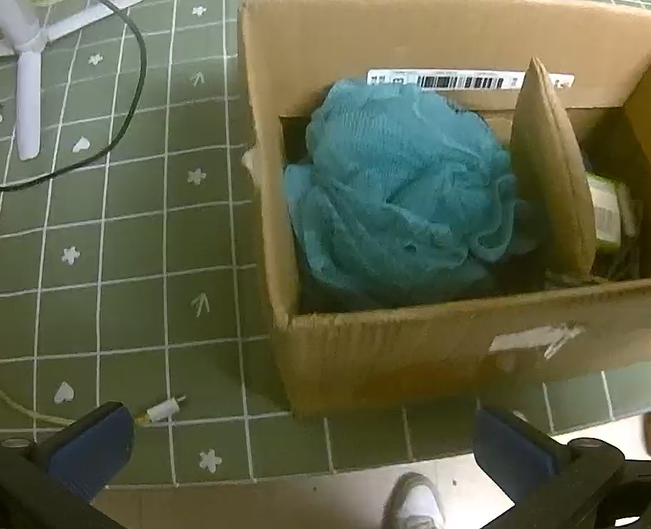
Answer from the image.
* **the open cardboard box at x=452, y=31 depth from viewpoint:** 256 millimetres
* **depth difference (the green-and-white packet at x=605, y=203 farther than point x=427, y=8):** 88 millimetres
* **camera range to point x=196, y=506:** 972 millimetres
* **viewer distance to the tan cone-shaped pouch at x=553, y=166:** 216 millimetres
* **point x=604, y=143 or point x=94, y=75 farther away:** point x=94, y=75
